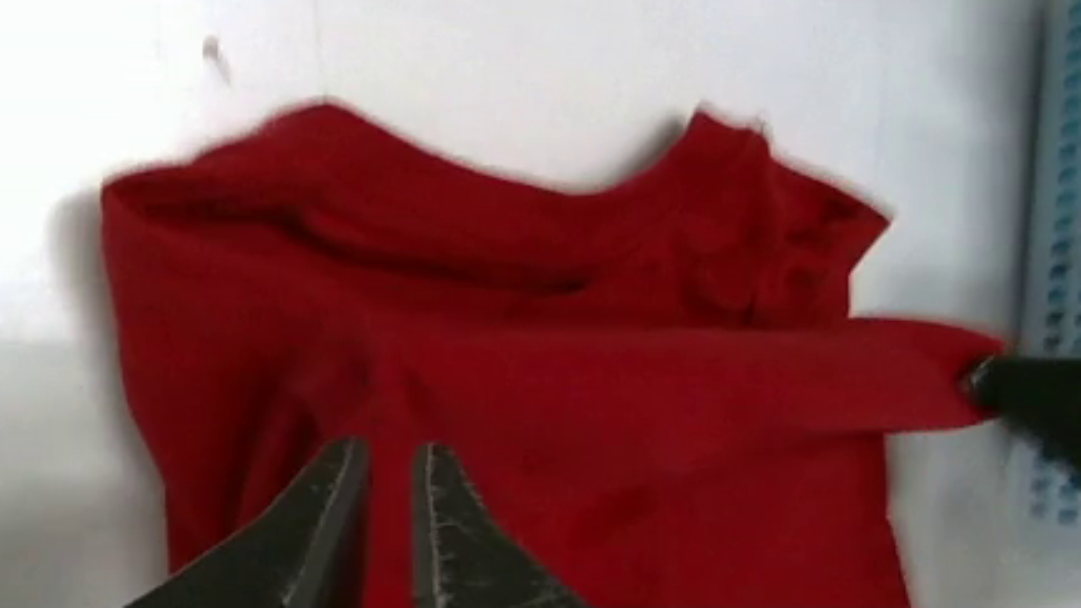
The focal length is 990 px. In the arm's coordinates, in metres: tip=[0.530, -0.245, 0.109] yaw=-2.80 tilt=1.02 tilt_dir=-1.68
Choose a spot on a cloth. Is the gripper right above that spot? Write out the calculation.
Cloth: pixel (656, 389)
Going straight down, the gripper lands at: (182, 425)
Error right in the picture ≈ 0.127 m
Error up in the picture ≈ 0.007 m
Picture right, in the arm's axes = (cos(yaw), sin(yaw)) = (cos(-2.80), sin(-2.80)) = (-0.942, -0.335)
Picture up, in the arm's axes = (-sin(yaw), cos(yaw)) = (0.335, -0.942)
Move = error right × picture right + error up × picture up = 0.127 × (-0.942, -0.335) + 0.007 × (0.335, -0.942) = (-0.117, -0.049) m
Target = tip + move = (0.530, -0.245) + (-0.117, -0.049) = (0.413, -0.294) m
Length of the move = √((-0.117)² + (-0.049)²) = 0.127 m
Lined up (within 0.02 m)? 0.127 ≥ 0.02, so no
